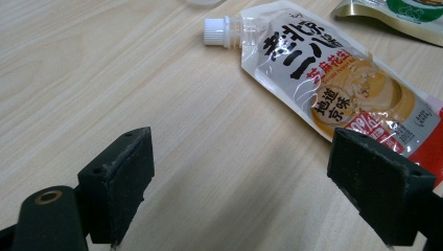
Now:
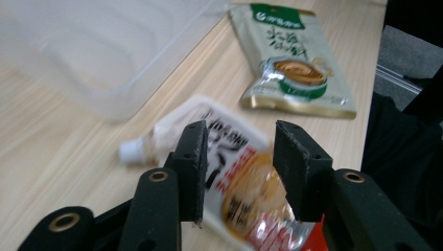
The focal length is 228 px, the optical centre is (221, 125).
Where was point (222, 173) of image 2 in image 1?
[316, 62]
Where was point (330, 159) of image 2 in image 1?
on the gripper
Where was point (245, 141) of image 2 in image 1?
[340, 44]
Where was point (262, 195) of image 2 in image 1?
[362, 94]
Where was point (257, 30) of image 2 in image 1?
out of view
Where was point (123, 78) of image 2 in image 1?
out of view
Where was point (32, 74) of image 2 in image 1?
out of view
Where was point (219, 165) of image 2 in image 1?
[314, 55]
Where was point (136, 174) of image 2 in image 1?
[215, 58]
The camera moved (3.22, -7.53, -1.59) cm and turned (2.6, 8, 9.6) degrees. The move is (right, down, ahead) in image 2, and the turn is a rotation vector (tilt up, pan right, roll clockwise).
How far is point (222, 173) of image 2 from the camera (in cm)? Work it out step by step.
Match in image 1: (316, 62)
Lens distortion: small
Without the rotation = (316, 62) rotated by (-2.6, -8, -9.6) degrees = (270, 64)
Parallax in y = 64 - 173 = -109 px
Pixels from centre = 64 - 125 = -61 px
Depth = (focal length * move down - pixels from centre * move ahead) / parallax = (228 * (-7.53) - (-61) * (-1.59)) / (-109) = (-1716.84 - 96.99) / (-109) = -1813.83 / (-109) = 16.6 cm
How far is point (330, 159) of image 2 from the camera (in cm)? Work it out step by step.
Match in image 1: it moves with the camera, so can't triangulate
Estimated depth ~ 7.4 cm
